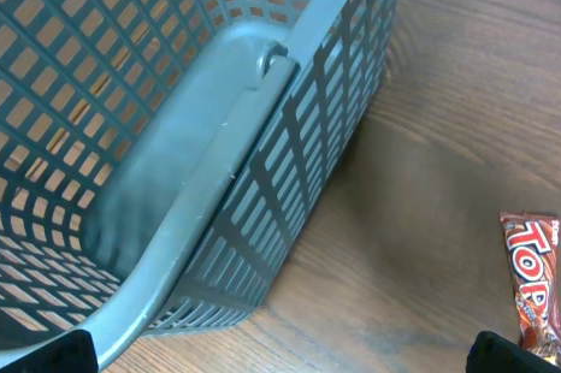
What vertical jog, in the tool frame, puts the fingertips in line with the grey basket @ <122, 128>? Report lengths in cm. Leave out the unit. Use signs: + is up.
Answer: -3
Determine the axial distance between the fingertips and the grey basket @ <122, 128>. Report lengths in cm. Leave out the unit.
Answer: 37
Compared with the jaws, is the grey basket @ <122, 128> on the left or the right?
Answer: left
